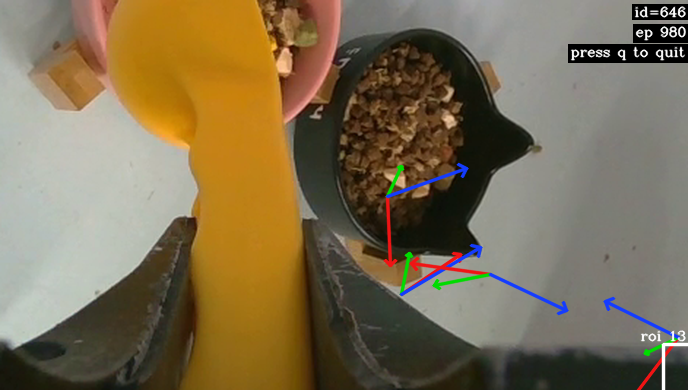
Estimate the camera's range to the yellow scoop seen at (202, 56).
roughly 15.0cm

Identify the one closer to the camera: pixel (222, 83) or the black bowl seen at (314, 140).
pixel (222, 83)

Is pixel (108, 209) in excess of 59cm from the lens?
no

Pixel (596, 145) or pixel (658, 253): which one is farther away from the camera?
pixel (658, 253)

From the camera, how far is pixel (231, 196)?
roughly 13.1cm

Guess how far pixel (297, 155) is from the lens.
roughly 34.8cm

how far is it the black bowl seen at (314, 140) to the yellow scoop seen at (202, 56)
roughly 18.4cm

